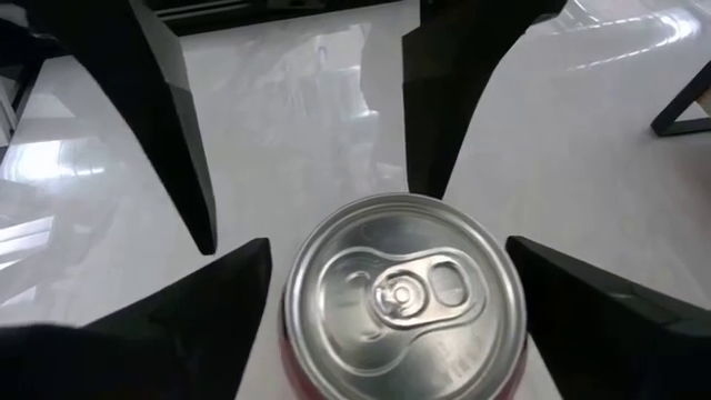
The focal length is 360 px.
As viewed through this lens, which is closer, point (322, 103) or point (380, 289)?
point (380, 289)

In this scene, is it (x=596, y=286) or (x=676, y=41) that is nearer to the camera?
(x=596, y=286)

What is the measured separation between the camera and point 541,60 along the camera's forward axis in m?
0.309

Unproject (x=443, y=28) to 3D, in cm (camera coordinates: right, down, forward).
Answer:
(3.0, -5.7, 11.8)

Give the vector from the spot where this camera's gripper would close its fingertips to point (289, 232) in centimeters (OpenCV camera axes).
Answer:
(-5.2, 0.2, 12.3)

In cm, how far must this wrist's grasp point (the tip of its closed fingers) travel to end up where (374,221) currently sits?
1.6

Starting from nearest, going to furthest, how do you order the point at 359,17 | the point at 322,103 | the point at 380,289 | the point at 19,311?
the point at 380,289 < the point at 19,311 < the point at 322,103 < the point at 359,17

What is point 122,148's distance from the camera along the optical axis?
27.7 centimetres

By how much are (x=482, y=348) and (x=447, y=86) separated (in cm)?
8.1

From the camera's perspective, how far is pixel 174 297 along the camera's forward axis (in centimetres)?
6.8

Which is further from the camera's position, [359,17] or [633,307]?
[359,17]

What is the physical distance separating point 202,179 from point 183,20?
311mm

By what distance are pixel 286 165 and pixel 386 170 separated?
0.072 m

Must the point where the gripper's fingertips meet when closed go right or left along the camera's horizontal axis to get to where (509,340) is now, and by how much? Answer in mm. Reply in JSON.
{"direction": "right", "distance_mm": 26}

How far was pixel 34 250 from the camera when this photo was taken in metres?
0.233

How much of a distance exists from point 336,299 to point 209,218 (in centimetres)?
4.7

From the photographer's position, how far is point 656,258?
21.3cm

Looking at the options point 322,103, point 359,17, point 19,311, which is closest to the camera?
point 19,311

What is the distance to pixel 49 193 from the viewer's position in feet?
0.843

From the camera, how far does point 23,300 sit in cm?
21.5

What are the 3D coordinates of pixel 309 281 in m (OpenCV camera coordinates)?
(-0.011, 0.021, 0.093)

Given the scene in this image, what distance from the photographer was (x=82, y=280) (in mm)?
220

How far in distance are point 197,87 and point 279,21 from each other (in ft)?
0.365

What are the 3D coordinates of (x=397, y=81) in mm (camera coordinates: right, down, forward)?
(37, -102, 307)

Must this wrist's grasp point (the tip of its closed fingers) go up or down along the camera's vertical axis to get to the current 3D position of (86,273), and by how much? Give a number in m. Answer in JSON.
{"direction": "down", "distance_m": 0.027}

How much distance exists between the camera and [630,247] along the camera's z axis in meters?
0.216

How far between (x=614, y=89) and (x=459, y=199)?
0.559 feet
